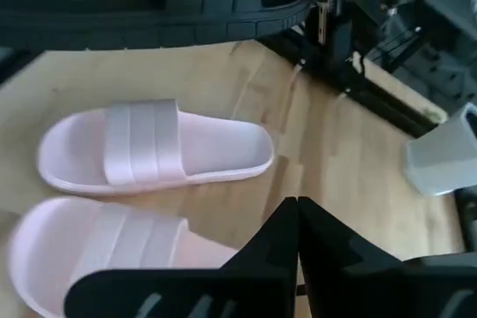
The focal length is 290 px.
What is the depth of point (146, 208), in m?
0.305
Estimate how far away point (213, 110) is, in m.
0.412
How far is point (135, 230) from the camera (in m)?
0.238
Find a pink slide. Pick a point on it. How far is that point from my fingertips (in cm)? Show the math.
Where the fingertips would meet: at (301, 208), depth: about 10.9 cm
Pink slide: at (132, 147), depth: about 27.5 cm
Ahead = object depth - fingertip depth = 27.5 - 10.9 = 16.6 cm
Right of the fingertips: about -14.6 cm
Down from the fingertips: about -3.1 cm
Total distance = sqrt(ahead^2 + right^2 + down^2) = sqrt(16.6^2 + (-14.6)^2 + (-3.1)^2) = 22.3 cm
